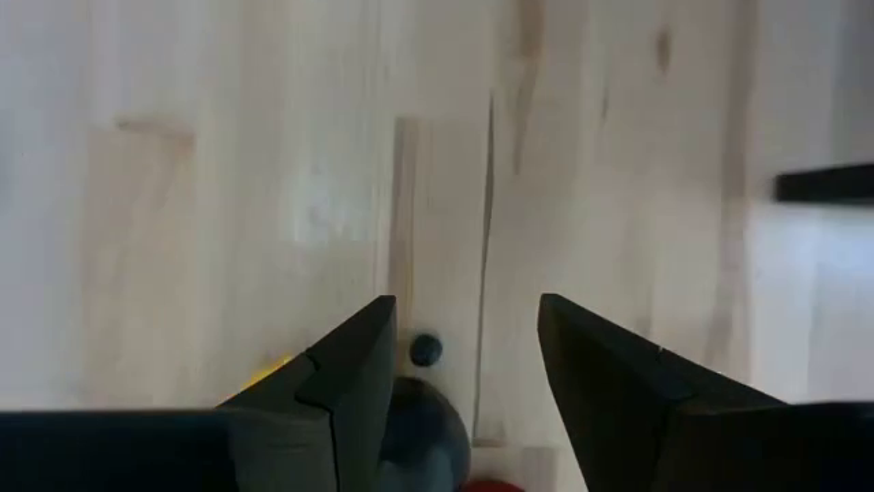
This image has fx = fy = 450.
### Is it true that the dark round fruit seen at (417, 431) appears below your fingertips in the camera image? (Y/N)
Y.

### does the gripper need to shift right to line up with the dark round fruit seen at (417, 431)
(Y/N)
N.

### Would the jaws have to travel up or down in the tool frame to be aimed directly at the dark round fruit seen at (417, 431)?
Down.

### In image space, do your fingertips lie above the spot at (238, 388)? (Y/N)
Y.

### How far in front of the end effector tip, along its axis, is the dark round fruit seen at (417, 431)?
4.1 cm.

